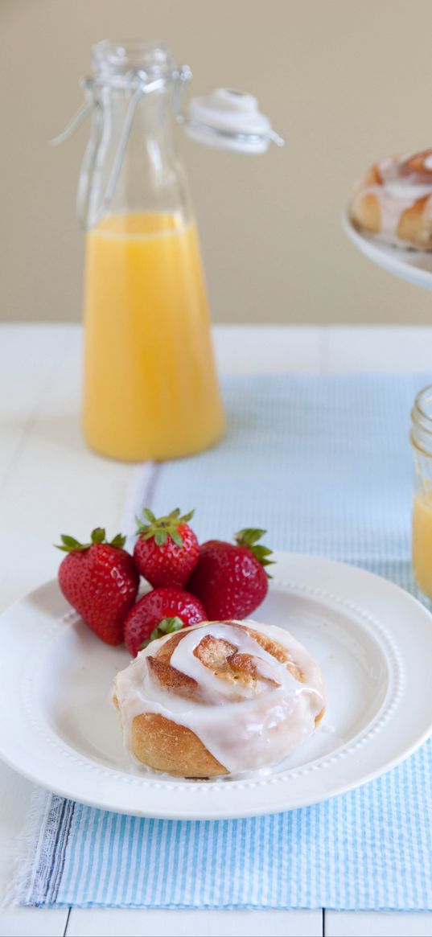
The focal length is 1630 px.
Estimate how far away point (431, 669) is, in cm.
73.7
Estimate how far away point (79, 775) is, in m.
0.675
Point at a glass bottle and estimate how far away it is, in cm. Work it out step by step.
Position in the image: (141, 269)
Edges: (126, 44), (154, 458)
Size in the image = √((154 - 126)² + (458 - 44)²) = 415 px
Physical size ≈ 25.2 cm
Depth = focal length × physical size / size in the image = 1630 × 25.2 / 415 = 99.0 cm
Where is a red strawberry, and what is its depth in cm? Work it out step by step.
Position in the image: (100, 583)
Edges: (92, 530), (115, 643)
Size in the image = √((115 - 92)² + (643 - 530)²) = 115 px
Physical size ≈ 5.5 cm
Depth = focal length × physical size / size in the image = 1630 × 5.5 / 115 = 78.0 cm
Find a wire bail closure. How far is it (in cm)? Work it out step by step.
Position in the image: (136, 92)
Edges: (78, 213), (183, 64)
Size in the image = √((183 - 78)² + (213 - 64)²) = 182 px
Physical size ≈ 10.5 cm
Depth = focal length × physical size / size in the image = 1630 × 10.5 / 182 = 94.0 cm
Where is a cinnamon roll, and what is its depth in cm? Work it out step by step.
Position in the image: (220, 700)
Edges: (120, 715), (322, 683)
Size in the image = √((322 - 120)² + (715 - 683)²) = 205 px
Physical size ≈ 8.8 cm
Depth = focal length × physical size / size in the image = 1630 × 8.8 / 205 = 70.0 cm
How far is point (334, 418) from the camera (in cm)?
106.5
